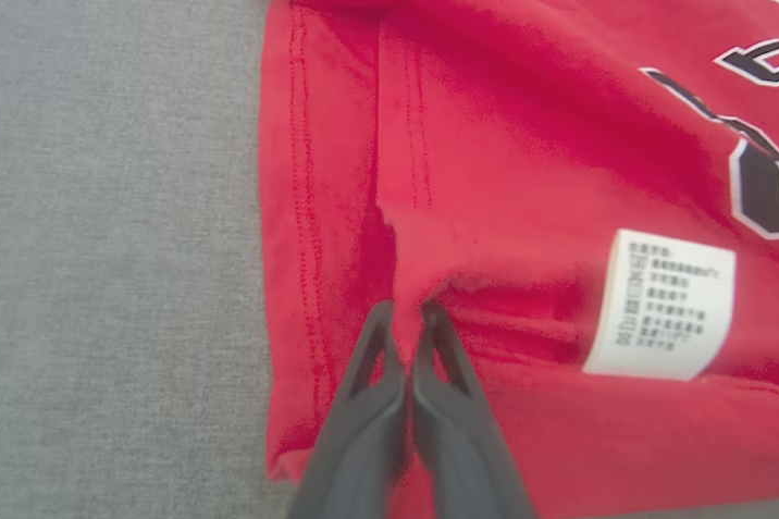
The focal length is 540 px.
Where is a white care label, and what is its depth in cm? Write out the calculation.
Location: (664, 305)
Opposite edges: (650, 378), (679, 240)
Span in pixels = sqrt((679 - 650)^2 + (378 - 240)^2) = 141 px
Actual span: about 2.9 cm
Depth = focal length * actual span / span in pixels = 540 * 2.9 / 141 = 11.1 cm
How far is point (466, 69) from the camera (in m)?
0.221
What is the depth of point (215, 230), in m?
0.171
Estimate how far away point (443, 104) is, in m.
0.213
